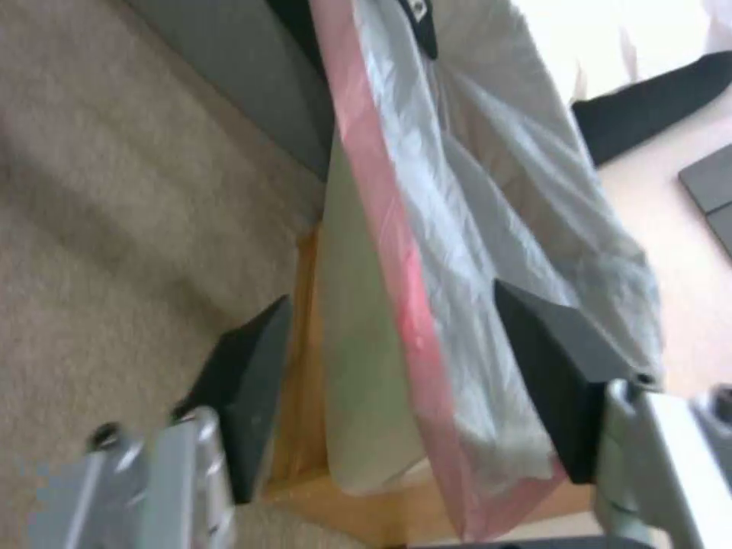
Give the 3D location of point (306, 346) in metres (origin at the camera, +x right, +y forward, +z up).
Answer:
(-0.105, 0.664, -0.093)

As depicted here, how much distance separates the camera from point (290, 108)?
75.9 cm

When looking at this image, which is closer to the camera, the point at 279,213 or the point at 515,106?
the point at 515,106

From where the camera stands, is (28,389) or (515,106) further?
(28,389)

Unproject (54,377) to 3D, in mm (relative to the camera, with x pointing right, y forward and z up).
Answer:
(-335, 397, -82)

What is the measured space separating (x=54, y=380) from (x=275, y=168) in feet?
1.65

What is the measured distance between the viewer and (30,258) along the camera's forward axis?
0.41 meters

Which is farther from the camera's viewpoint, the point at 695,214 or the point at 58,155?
the point at 695,214

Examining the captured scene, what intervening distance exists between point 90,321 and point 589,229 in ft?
1.67

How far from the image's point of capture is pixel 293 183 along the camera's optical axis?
0.84 m

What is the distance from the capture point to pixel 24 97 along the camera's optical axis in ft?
1.47

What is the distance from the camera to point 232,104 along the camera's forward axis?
74.4 cm

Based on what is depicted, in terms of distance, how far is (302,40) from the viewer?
2.056 feet

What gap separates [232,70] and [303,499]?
573 millimetres

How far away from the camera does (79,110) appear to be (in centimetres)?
49.8

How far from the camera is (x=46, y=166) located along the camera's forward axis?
44.6cm

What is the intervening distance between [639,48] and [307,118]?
2.068 ft
